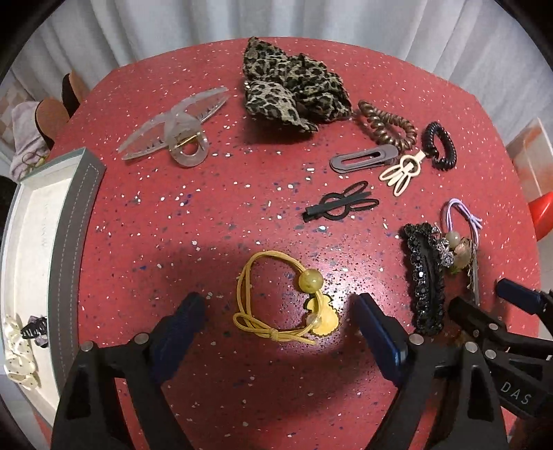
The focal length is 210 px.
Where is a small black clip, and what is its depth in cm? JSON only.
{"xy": [354, 196], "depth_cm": 13.5}
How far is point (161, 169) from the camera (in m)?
0.145
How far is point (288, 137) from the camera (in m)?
0.153
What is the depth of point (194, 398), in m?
0.098
